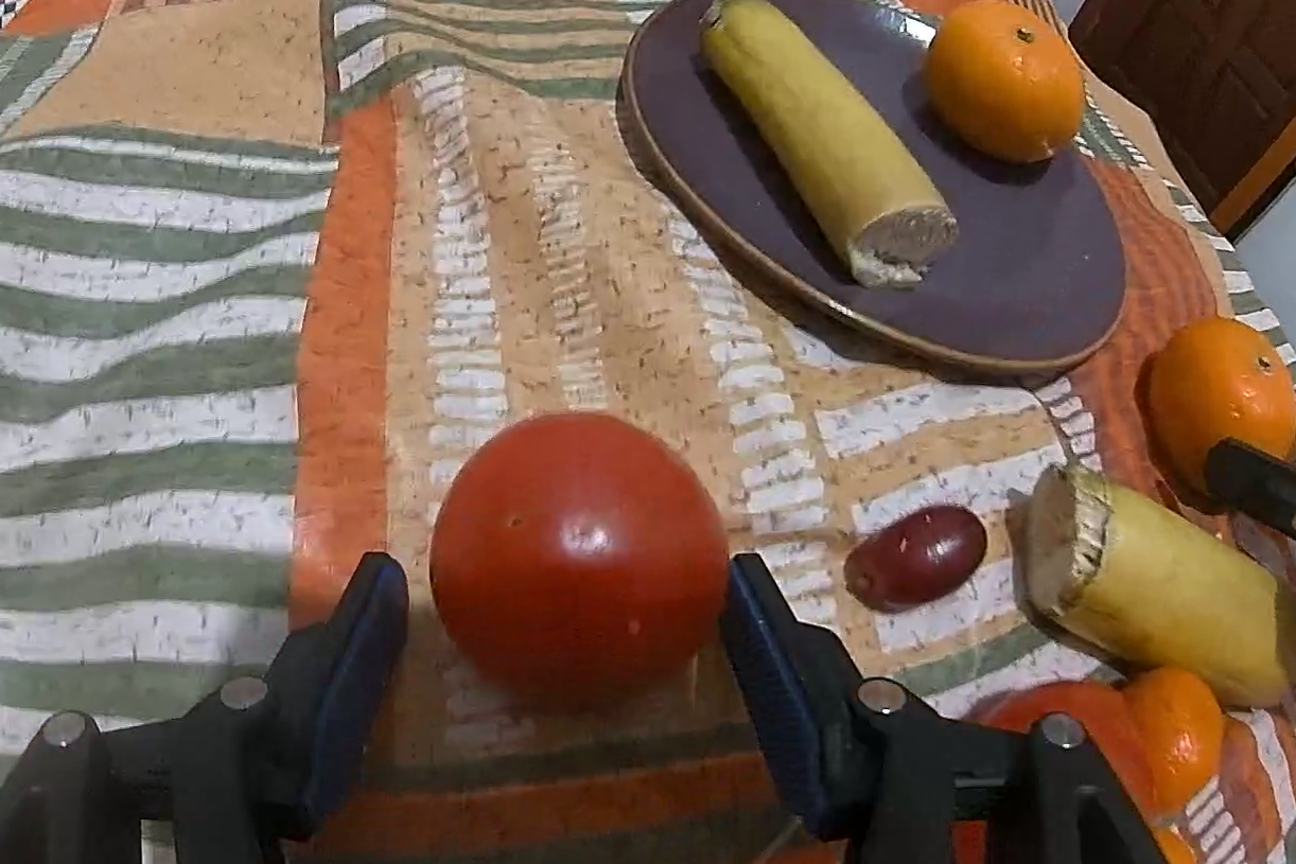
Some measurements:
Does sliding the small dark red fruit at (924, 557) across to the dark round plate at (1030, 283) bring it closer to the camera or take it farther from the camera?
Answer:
farther
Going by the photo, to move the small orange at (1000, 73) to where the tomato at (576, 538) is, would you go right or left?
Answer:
left
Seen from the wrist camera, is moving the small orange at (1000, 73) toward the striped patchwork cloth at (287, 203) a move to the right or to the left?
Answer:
left
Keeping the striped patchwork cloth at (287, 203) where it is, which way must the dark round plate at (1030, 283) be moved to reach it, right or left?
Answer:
left
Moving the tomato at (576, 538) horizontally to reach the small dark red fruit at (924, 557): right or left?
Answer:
right
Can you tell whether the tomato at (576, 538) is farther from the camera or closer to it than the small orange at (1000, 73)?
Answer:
closer
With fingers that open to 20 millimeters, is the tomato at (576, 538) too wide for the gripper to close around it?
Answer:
yep
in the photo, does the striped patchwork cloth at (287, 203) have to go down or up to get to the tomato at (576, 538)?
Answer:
down
